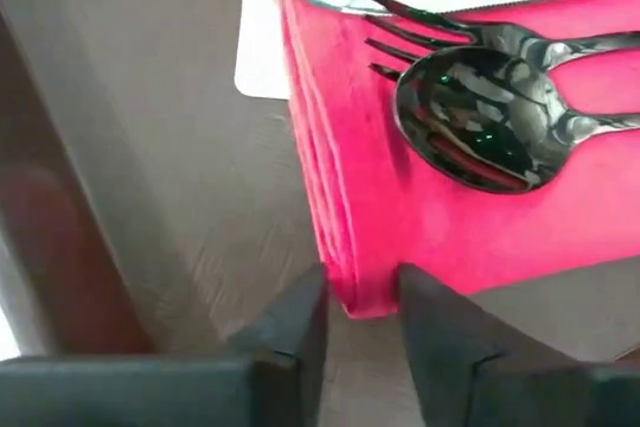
Question: Please state the horizontal and vertical adjustment that aligns the gripper's axis with the spoon at (487, 122). Measure in centimeters. Tell me briefly.
Answer: You'd go 3.2 cm right and 4.4 cm up.

Question: Give the lateral move that would center the gripper on the red napkin at (624, 205). Measure in centimeters. Tell me briefly.
Answer: My estimate is 7.6 cm right.

Question: What vertical jog, in the gripper's own frame, puts the fingertips in line with the red napkin at (624, 205) (centimeters)? Tell me briefly.
Answer: Around 2.0 cm up, I think.

Question: how far till the fingertips are even with the red napkin at (624, 205)
Measure in centimeters. Tell me briefly.
Answer: 1.1 cm more.

